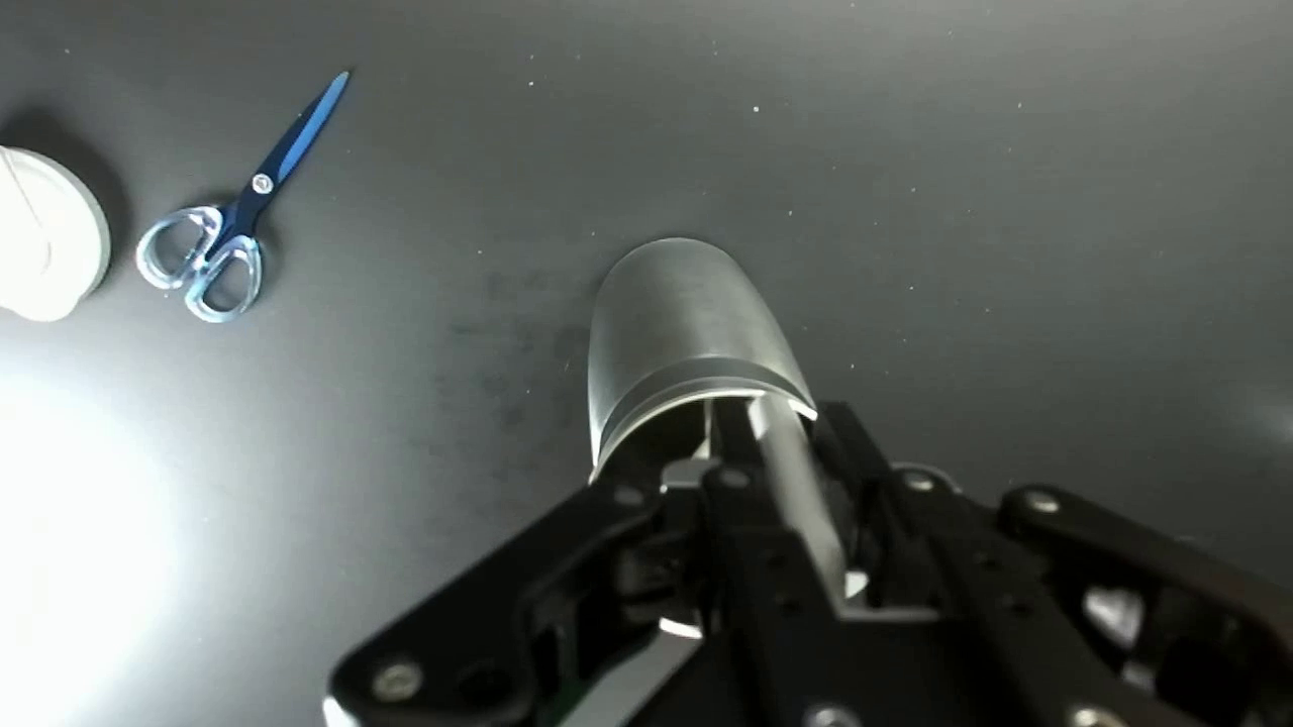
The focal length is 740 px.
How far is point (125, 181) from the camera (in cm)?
40.5
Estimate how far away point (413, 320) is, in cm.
43.4
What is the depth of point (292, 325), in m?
0.433
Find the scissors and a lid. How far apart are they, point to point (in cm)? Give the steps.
Scissors: at (226, 223), depth ≈ 41.0 cm
Lid: at (56, 250), depth ≈ 40.3 cm
Gap across the image ≈ 9.0 cm
Depth gap = 41.0 - 40.3 = 0.7 cm
Distance = √(gap across the image² + depth gap²) = √(9.0² + 0.7²) = 9.0 cm
